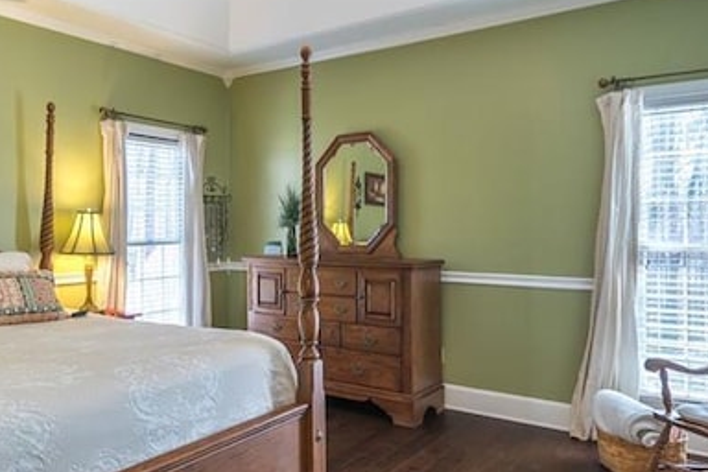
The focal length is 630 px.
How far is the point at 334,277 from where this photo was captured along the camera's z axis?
4402mm

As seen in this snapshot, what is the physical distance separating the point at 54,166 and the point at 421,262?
8.38 ft

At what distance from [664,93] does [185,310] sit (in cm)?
364

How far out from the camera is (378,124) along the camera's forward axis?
4.81 m

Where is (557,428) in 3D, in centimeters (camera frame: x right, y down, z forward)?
(128, 123, 402)

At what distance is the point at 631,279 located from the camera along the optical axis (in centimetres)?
377

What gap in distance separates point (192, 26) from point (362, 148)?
1.53m

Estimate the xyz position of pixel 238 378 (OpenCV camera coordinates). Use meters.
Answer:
(-0.45, 0.56, 2.41)

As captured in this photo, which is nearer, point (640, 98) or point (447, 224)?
point (640, 98)

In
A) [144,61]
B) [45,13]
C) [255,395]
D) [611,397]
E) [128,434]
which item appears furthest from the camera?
[144,61]

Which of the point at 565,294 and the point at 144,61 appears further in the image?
the point at 144,61

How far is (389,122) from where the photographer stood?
476 cm

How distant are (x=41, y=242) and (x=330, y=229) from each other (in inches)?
82.1

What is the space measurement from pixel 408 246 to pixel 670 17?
2.10 m

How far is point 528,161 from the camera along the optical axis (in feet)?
13.8

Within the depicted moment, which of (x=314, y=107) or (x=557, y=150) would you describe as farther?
(x=314, y=107)

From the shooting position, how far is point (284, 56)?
5155 mm

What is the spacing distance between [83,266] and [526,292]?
119 inches

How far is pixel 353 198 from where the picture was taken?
485 cm

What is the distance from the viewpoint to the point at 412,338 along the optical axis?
4108mm

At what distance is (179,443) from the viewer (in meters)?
2.10

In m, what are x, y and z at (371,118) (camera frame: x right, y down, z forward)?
(0.12, -0.88, 4.85)

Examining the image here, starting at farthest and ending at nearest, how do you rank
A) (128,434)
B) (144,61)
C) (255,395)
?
(144,61) → (255,395) → (128,434)
